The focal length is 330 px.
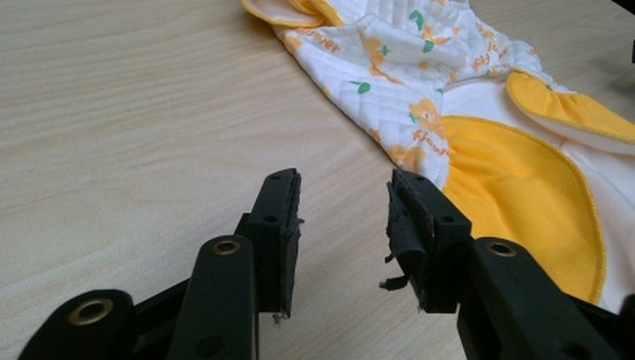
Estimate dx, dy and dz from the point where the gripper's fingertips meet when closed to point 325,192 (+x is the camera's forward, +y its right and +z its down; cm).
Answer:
(4.7, -0.6, -0.1)

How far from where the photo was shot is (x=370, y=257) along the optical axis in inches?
5.80

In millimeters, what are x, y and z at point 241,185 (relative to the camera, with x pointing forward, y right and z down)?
(152, -35, 2)

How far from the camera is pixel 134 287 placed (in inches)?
4.65

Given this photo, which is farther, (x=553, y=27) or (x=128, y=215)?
(x=553, y=27)

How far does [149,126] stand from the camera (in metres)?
0.157

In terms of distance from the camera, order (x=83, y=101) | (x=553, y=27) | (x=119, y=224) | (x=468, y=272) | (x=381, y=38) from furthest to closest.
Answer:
1. (x=553, y=27)
2. (x=381, y=38)
3. (x=83, y=101)
4. (x=119, y=224)
5. (x=468, y=272)

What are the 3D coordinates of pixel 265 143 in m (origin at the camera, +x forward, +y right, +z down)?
(0.168, -0.027, -0.019)

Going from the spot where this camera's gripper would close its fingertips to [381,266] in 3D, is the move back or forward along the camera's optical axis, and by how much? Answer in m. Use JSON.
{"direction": "forward", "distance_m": 0.033}

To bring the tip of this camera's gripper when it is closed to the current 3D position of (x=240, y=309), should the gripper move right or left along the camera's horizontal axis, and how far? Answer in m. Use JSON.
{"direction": "left", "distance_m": 0.022}

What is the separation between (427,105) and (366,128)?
0.046m

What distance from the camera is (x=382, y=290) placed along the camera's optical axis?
14.1cm

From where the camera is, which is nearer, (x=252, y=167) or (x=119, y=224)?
(x=119, y=224)

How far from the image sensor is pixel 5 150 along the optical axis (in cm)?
13.4

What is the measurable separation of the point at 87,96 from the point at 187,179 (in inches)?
2.68

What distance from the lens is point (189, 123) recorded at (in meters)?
0.163

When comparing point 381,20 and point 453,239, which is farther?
point 381,20

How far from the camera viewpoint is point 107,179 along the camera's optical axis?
13.8 centimetres

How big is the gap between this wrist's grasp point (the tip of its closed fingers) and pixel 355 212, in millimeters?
47

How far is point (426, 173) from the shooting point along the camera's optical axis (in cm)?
16.7

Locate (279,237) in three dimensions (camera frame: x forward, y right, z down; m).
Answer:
(0.073, -0.009, 0.013)

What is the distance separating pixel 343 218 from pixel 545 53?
288 mm

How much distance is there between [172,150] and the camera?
0.501 feet

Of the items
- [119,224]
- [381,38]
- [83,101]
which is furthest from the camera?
[381,38]

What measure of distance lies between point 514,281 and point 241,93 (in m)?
0.162

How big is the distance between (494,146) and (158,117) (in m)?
0.188

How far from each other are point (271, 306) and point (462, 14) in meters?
0.265
